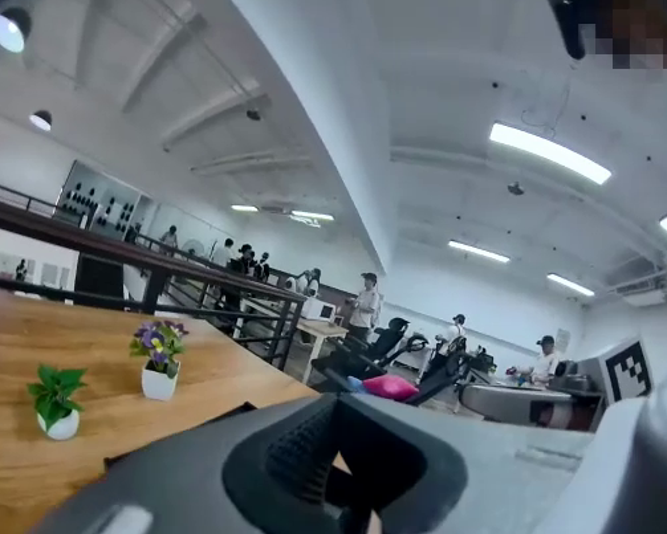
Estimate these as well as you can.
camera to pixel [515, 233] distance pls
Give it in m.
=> It's 3.11 meters away.
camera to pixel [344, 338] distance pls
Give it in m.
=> It's 2.25 meters away.
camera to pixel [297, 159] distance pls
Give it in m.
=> It's 3.66 meters away.
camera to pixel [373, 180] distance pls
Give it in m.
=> It's 2.51 meters away.
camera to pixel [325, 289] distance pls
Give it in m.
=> It's 5.05 meters away.
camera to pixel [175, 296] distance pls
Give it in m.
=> It's 2.80 meters away.
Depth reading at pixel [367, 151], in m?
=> Estimated at 2.14 meters.
